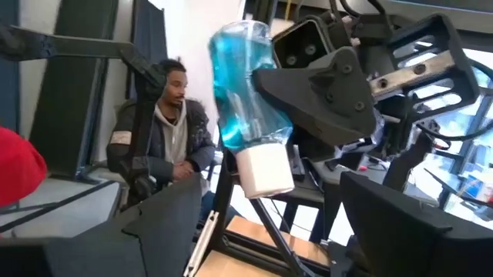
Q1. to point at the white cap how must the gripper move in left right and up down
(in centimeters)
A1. Left 0.5cm and up 0.9cm

